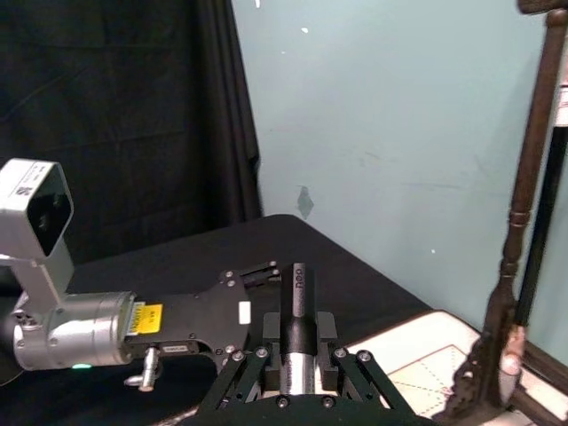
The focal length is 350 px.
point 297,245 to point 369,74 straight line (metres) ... 0.313
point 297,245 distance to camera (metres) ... 0.642
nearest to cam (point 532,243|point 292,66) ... point 532,243
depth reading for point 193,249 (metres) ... 0.675
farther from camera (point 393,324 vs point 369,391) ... point 393,324
